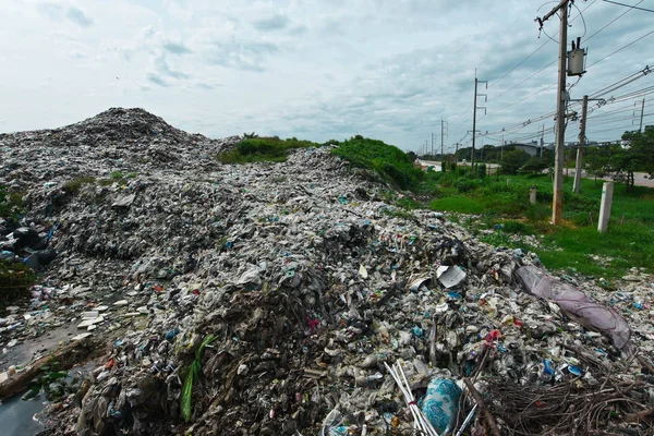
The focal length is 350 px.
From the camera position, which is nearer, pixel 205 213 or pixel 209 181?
pixel 205 213

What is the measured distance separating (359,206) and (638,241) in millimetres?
6284

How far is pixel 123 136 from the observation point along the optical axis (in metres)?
17.1

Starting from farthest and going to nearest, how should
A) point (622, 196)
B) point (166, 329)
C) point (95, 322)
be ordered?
point (622, 196)
point (95, 322)
point (166, 329)

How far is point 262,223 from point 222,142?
600 inches

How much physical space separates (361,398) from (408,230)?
3.31 meters

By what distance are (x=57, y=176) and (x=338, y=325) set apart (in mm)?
11564

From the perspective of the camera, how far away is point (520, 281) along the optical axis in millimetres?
4910

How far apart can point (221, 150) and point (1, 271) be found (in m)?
13.5

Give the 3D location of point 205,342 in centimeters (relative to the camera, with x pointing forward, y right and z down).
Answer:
(374, -130, 133)

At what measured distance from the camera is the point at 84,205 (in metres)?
9.07

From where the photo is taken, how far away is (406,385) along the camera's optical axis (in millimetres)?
3242

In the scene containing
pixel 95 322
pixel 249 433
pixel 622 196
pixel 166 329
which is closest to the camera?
pixel 249 433

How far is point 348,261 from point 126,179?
805cm

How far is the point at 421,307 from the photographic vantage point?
4281mm

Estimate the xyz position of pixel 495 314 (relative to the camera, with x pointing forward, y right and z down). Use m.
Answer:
(4.14, 1.99, 1.14)

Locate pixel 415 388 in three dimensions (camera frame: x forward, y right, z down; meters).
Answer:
(3.26, 0.83, 1.59)

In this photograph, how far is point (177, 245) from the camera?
285 inches

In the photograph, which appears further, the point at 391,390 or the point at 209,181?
the point at 209,181

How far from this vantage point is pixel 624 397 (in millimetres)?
2939

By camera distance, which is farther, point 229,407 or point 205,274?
point 205,274

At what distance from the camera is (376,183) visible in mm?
14773

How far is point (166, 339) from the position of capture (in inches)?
160
